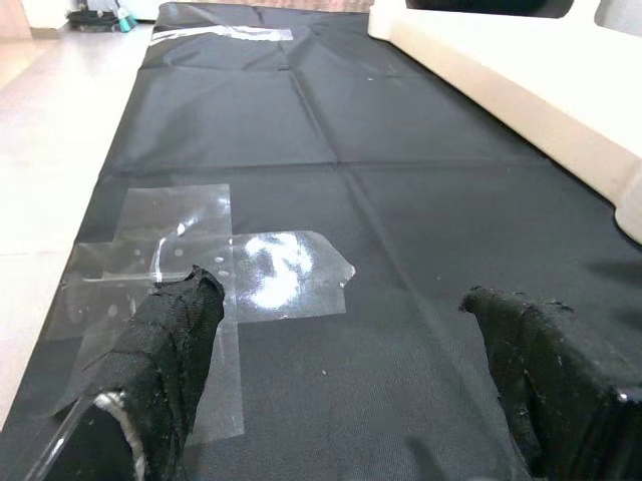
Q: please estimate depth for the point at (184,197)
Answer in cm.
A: About 24.8 centimeters
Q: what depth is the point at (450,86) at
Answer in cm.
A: About 45.4 centimeters
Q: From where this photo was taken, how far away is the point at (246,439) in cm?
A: About 14.0 centimeters
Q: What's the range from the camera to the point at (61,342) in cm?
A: About 16.1 centimeters
